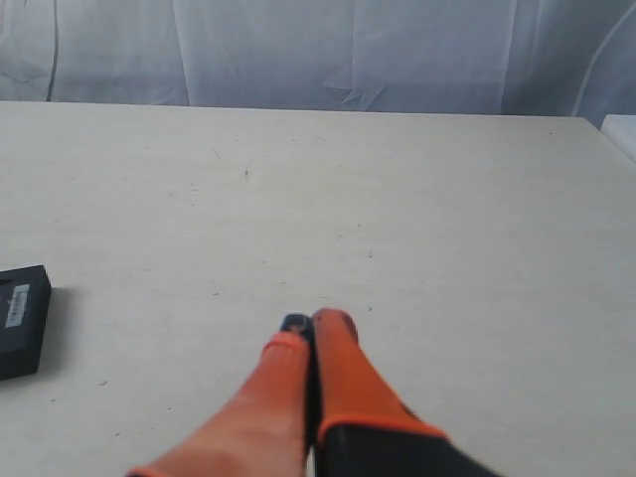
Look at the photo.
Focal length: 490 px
Tell me: the surface at 219,315 or the surface at 580,183, which is nearer the camera? Reply in plain English. Going with the surface at 219,315.
Camera-to-surface at 258,131 range? Roughly is fine. Reply in plain English. About 613 millimetres.
Report the depth value at the surface at 191,208. Roughly is fine. Reply in plain English. Roughly 472 millimetres from the viewpoint.
Say how far the surface at 93,348 is from the surface at 258,131. Roughly is fine. Reply in plain English. I get 349 millimetres.
Where along the depth axis is the surface at 452,25, counting from the camera? Roughly is fine. Reply in plain English. 659 millimetres, roughly.
Would the surface at 449,186 be more than 1000 millimetres from the camera in this shot? Answer yes or no. no
i need the depth for the surface at 93,348
Roughly is fine. Reply in plain English. It's roughly 335 millimetres from the lens.
how far apart the surface at 449,186 and the surface at 452,25
Roughly is fine. Reply in plain English. Roughly 270 millimetres.
